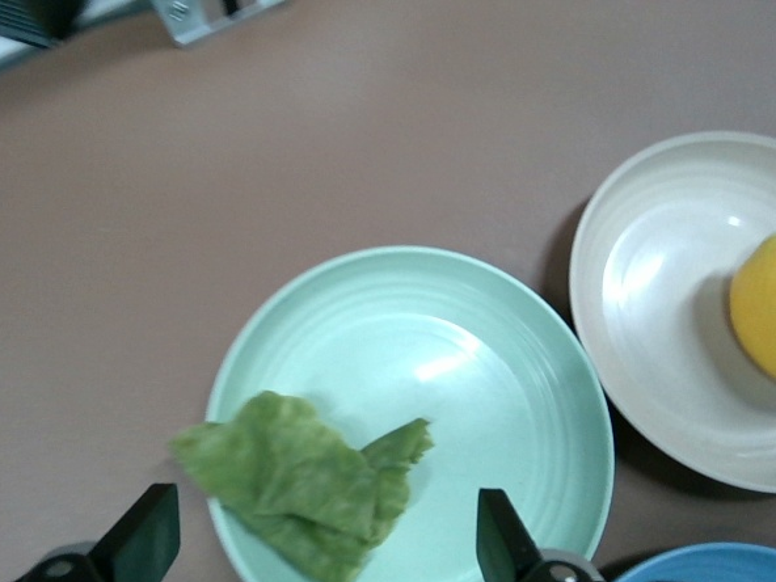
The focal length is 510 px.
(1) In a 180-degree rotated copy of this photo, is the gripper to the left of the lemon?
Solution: no
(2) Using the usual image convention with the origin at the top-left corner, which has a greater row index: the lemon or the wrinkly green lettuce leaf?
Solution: the wrinkly green lettuce leaf
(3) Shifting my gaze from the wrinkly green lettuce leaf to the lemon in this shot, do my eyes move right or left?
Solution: right
